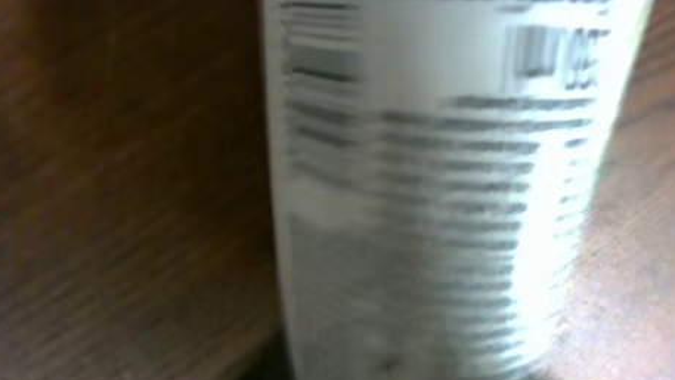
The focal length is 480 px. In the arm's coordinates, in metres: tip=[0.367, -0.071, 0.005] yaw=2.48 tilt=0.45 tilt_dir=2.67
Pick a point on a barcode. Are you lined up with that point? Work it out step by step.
Barcode: pixel (313, 39)
Going straight down, the gripper lands at: (353, 303)
Error right in the picture ≈ -0.012 m
Error up in the picture ≈ 0.059 m
Picture right, in the arm's axes = (cos(yaw), sin(yaw)) = (cos(2.48), sin(2.48)) = (-0.789, 0.614)
Picture up, in the arm's axes = (-sin(yaw), cos(yaw)) = (-0.614, -0.789)
Move = error right × picture right + error up × picture up = -0.012 × (-0.789, 0.614) + 0.059 × (-0.614, -0.789) = (-0.027, -0.054) m
New position = tip + move = (0.367, -0.071) + (-0.027, -0.054) = (0.340, -0.125) m
Length of the move = √((-0.027)² + (-0.054)²) = 0.060 m
Lined up (within 0.02 m)? 0.060 ≥ 0.02, so no
